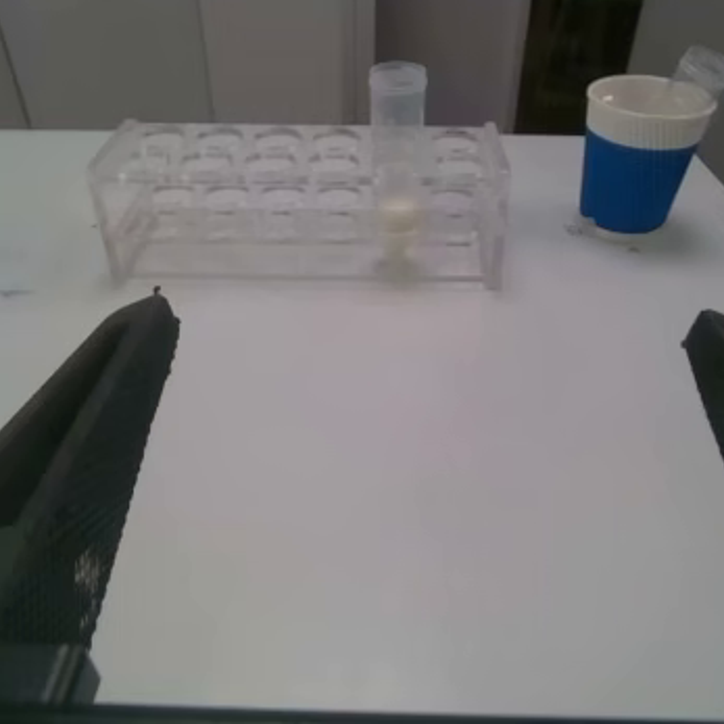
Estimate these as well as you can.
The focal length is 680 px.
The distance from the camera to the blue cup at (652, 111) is 43.6 centimetres.
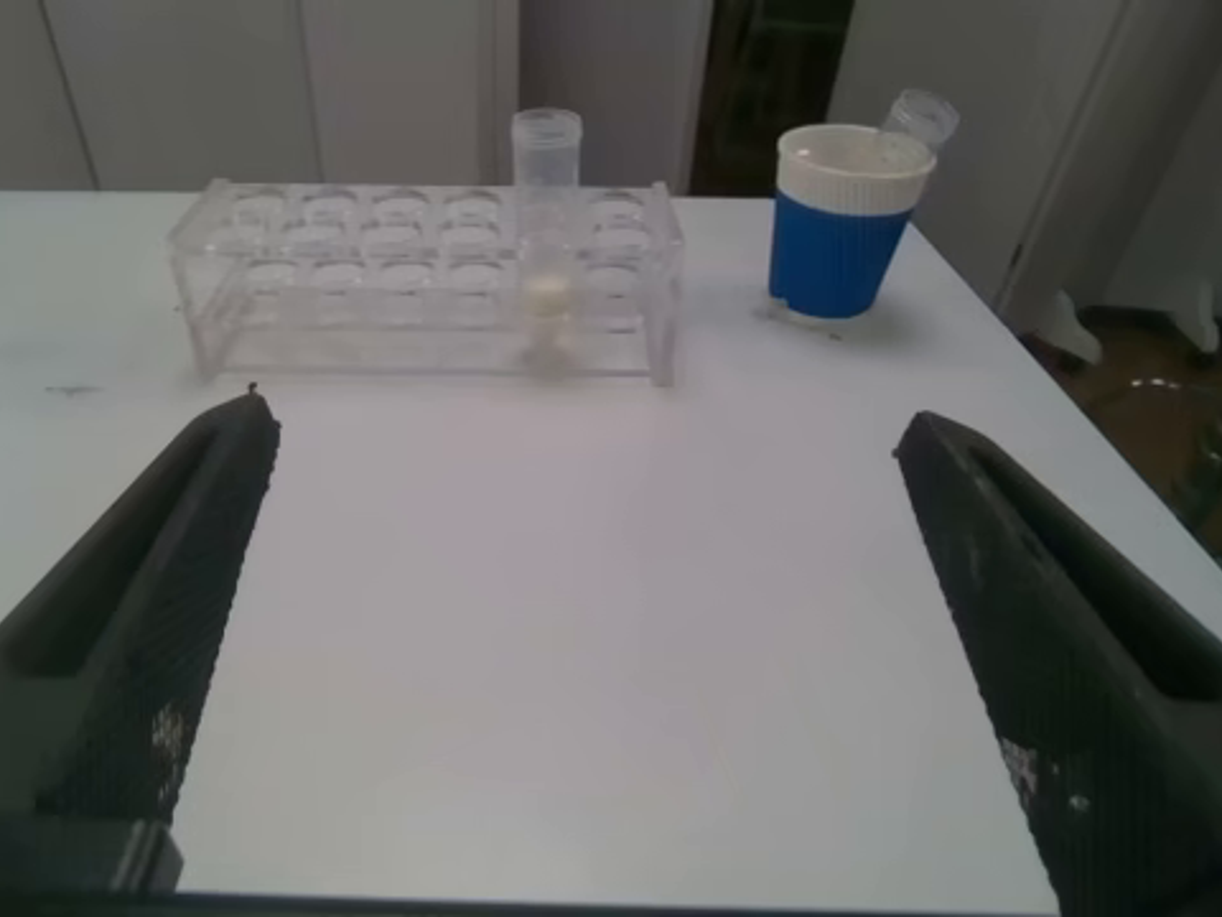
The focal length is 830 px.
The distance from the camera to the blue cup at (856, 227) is 41.6 centimetres.
